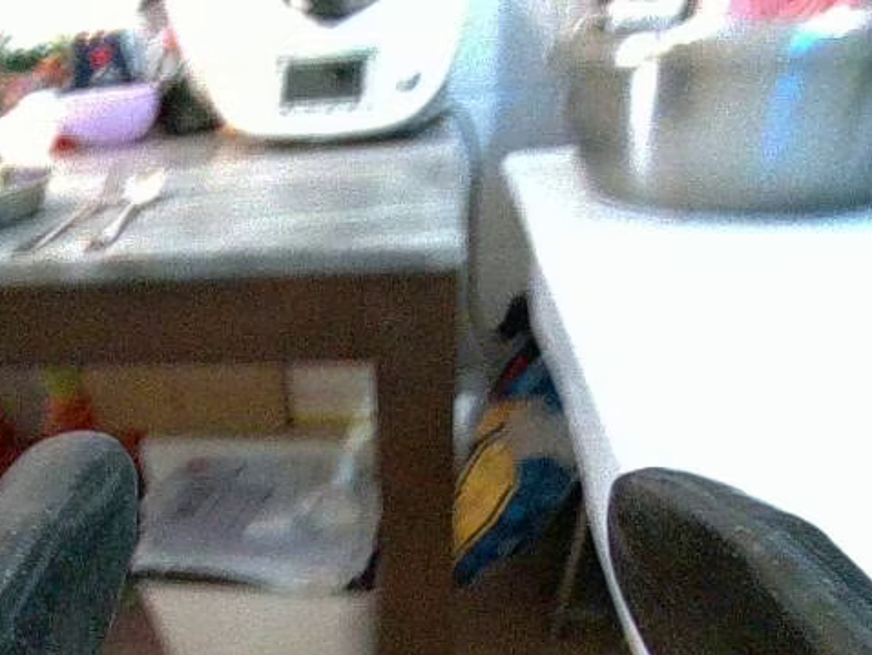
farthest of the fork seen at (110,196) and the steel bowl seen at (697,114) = fork
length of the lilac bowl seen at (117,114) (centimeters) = 12.4
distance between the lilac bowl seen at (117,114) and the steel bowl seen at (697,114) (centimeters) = 72.3
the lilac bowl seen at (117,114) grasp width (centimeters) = 7.5
